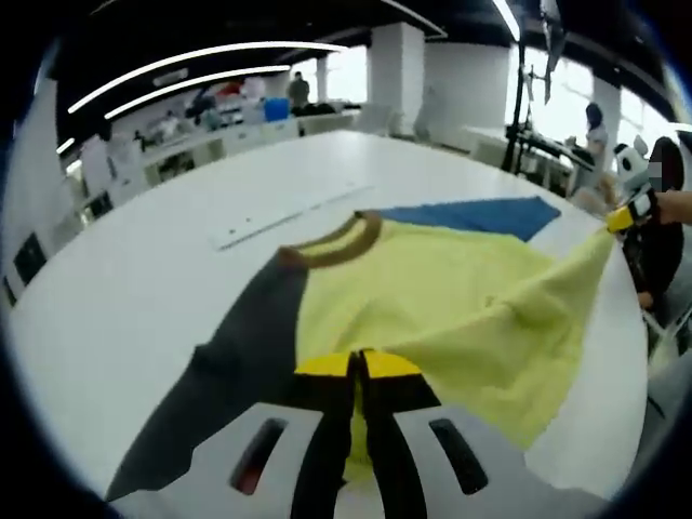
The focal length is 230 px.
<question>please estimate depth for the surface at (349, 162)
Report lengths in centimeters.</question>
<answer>53.6cm</answer>
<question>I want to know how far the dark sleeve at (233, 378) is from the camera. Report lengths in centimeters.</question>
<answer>13.2cm</answer>
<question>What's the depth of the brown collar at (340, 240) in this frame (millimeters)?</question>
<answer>261mm</answer>
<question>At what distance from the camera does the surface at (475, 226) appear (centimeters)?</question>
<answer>29.9cm</answer>
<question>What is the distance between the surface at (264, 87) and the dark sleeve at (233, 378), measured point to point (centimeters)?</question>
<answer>662.3cm</answer>
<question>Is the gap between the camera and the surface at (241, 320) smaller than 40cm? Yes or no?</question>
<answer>yes</answer>
